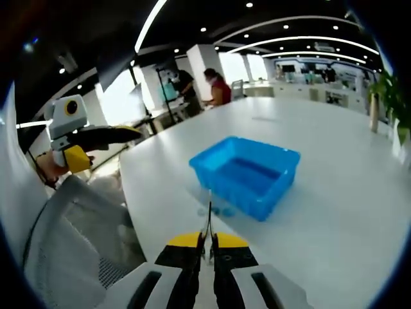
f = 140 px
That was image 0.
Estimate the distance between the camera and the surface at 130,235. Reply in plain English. About 0.208 m from the camera.
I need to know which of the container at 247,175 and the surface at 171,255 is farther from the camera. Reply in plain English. The container at 247,175, it's more distant.
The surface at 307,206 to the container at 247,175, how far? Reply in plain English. Best guess: 0.131 m.
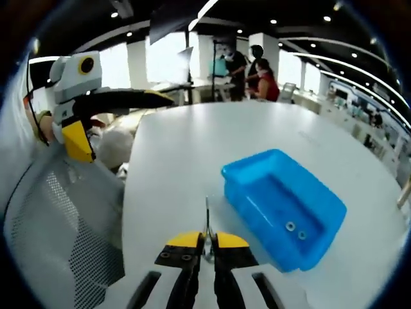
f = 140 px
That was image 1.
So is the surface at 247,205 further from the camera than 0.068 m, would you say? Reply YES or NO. YES
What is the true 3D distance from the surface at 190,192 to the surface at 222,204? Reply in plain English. approx 0.055 m
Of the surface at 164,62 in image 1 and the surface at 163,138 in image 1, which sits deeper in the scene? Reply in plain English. The surface at 164,62 in image 1 is the more distant one.
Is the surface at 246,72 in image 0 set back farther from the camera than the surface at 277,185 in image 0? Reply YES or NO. YES
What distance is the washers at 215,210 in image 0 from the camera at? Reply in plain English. I'd say 0.214 m.
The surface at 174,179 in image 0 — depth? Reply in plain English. Roughly 0.318 m from the viewpoint.
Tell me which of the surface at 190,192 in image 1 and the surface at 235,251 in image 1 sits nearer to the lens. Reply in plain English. the surface at 235,251 in image 1
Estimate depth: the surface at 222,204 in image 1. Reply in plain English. Around 0.200 m.
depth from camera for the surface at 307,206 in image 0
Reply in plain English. Roughly 0.162 m from the viewpoint.
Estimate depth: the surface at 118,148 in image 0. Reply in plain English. 3.405 m, roughly.
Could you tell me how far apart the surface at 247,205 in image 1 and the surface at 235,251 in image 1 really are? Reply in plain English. approx 0.088 m
